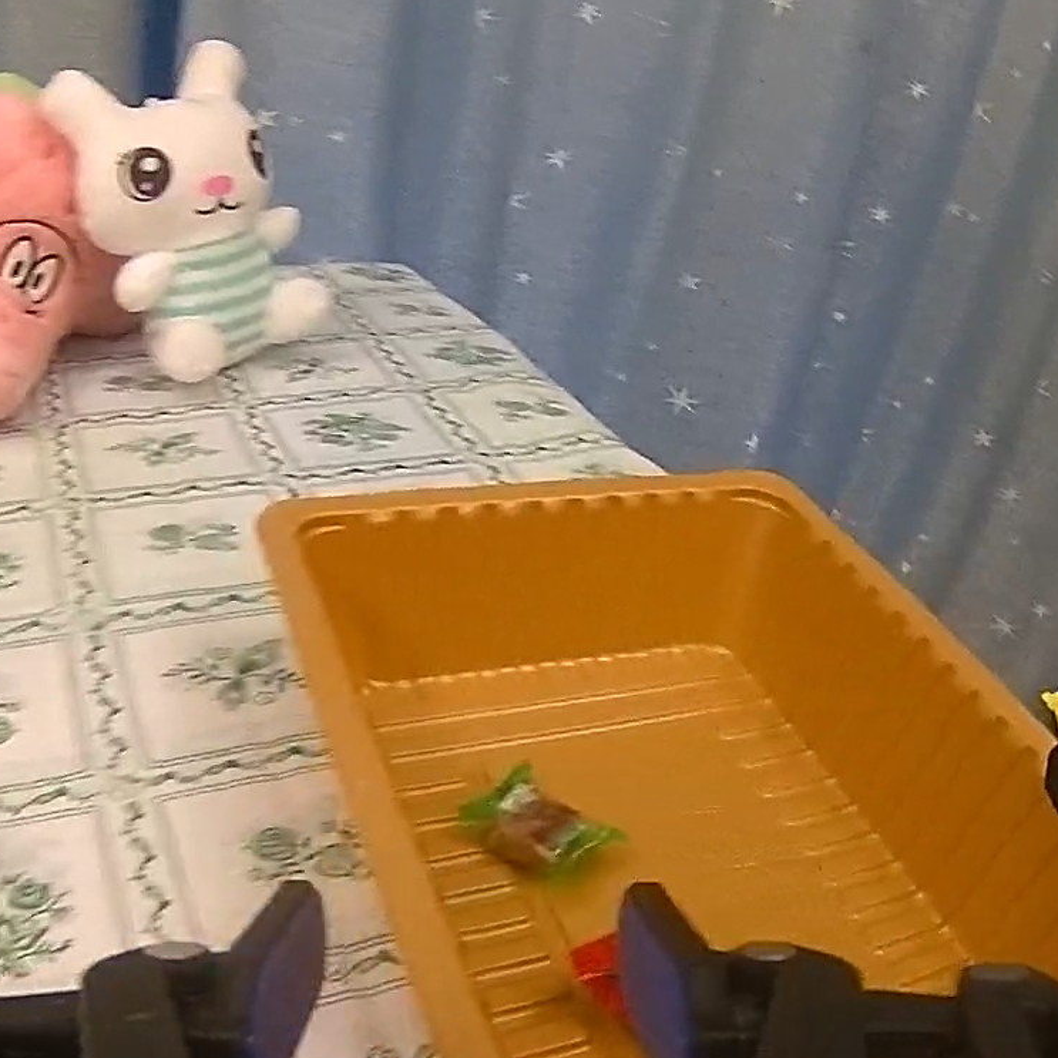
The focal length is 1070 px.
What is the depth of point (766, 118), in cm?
77.6
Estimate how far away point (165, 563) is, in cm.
41.5
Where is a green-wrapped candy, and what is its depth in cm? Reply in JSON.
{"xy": [541, 830], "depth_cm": 31.3}
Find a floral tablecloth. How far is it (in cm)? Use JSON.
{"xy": [7, 631], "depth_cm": 37.0}
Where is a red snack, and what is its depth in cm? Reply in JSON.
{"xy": [587, 969], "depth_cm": 27.6}
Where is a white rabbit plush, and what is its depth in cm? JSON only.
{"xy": [207, 218], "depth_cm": 51.5}
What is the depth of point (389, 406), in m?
0.560
